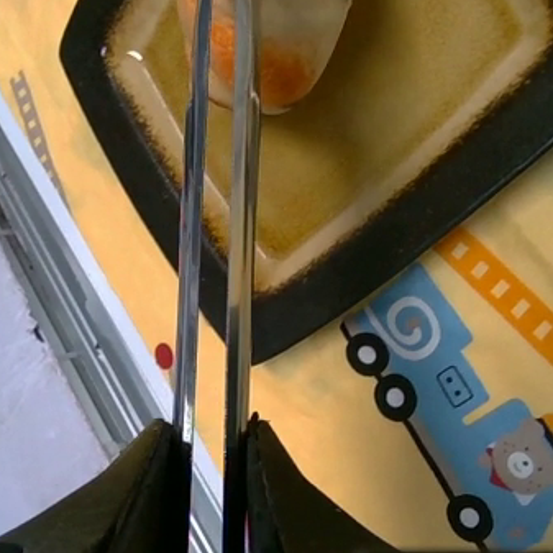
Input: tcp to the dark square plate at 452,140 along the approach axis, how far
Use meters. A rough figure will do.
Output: It's 0.12 meters.
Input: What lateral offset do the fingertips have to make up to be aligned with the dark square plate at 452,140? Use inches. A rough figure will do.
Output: Probably 3 inches right.
